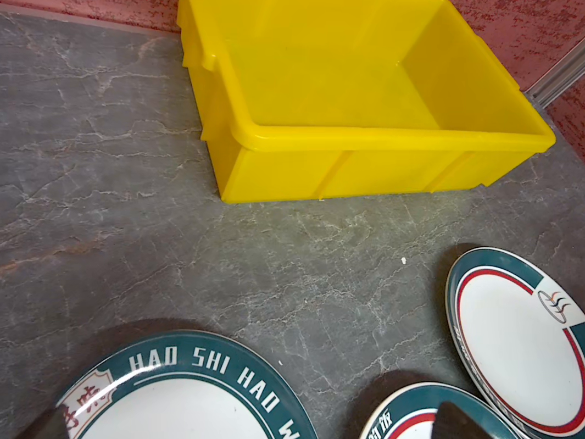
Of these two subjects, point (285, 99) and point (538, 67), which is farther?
point (538, 67)

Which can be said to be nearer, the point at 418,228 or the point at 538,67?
the point at 418,228

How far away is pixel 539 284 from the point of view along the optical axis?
1.400 ft

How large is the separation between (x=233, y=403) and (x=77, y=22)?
0.382 metres

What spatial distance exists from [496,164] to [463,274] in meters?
0.126

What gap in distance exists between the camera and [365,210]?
0.399 meters

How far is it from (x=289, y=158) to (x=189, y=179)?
3.85 inches

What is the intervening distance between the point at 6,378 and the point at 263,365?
0.159 m

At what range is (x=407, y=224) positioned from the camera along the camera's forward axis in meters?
0.414

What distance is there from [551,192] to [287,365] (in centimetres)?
48.8

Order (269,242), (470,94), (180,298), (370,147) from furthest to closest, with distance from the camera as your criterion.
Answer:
1. (470,94)
2. (269,242)
3. (370,147)
4. (180,298)

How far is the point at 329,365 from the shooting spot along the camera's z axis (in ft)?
0.970

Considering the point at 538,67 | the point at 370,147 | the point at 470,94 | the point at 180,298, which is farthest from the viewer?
the point at 538,67

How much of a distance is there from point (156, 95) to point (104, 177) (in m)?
0.110

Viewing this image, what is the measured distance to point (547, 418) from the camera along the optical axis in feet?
1.162

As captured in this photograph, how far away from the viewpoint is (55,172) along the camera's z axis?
10.94 inches

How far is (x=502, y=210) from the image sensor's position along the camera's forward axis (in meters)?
0.501

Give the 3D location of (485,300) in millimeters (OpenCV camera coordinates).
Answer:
(189, 76, 395)

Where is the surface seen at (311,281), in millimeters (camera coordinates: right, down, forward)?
(15, 50, 327)

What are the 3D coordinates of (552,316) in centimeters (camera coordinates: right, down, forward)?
(26.5, 9.4, 41.8)

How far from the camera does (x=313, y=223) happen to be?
362 mm

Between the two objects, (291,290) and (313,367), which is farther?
(291,290)

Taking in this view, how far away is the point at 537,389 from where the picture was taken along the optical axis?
36.8 cm
